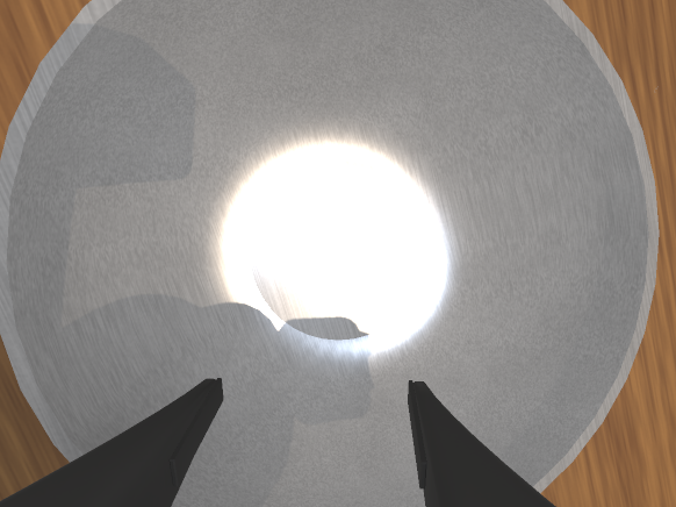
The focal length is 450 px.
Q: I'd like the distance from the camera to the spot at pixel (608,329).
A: 11.5 centimeters.
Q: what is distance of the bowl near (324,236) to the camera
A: 14.3 centimeters.
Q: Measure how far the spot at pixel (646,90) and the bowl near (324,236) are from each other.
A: 12.7 centimeters.
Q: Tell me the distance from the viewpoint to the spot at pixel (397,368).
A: 14.7 centimeters.
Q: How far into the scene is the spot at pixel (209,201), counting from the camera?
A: 13.5 centimeters.
